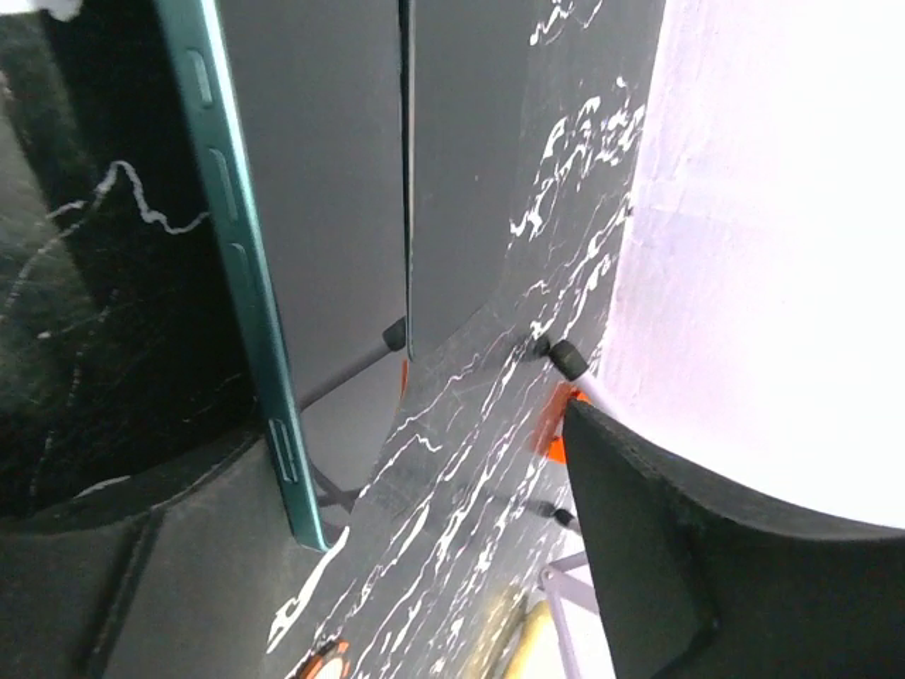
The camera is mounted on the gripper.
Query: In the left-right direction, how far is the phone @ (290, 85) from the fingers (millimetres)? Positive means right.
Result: -23
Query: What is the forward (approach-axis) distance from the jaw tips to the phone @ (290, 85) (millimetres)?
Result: 9
